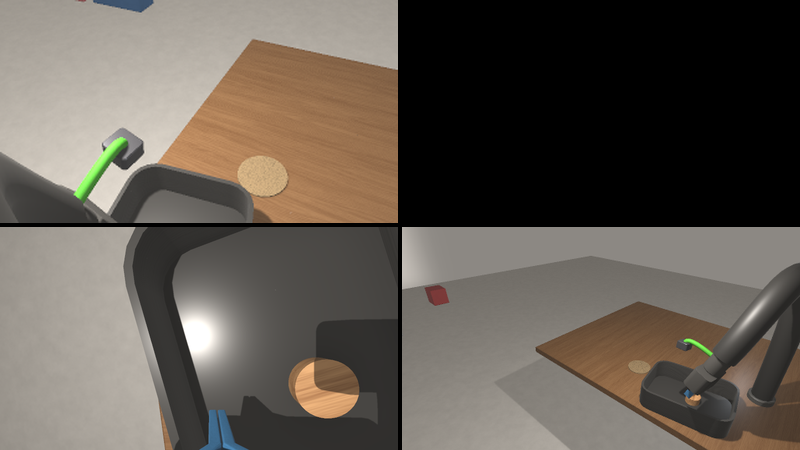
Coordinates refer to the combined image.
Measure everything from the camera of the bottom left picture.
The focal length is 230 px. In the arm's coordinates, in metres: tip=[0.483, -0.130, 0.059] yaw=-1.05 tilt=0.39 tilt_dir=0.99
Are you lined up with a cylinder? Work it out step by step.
Cylinder: pixel (324, 387)
Spot straight below the gripper: (223, 394)
Error right in the image: about 0.085 m
Error up in the image: about 0.014 m
Image right, in the arm's axes = (cos(yaw), sin(yaw)) = (cos(-1.05), sin(-1.05)) = (0.498, -0.867)
Image up, in the arm's axes = (-sin(yaw), cos(yaw)) = (0.867, 0.498)
Move = error right * image right + error up * image up = 0.085 * (0.498, -0.867) + 0.014 * (0.867, 0.498) = (0.054, -0.067) m
Target = tip + move = (0.483, -0.130) + (0.054, -0.067) = (0.537, -0.197) m
Distance to move = sqrt(0.054^2 + (-0.067)^2) = 0.086 m
Lined up (within 0.02 m)? 0.086 >= 0.02, so no
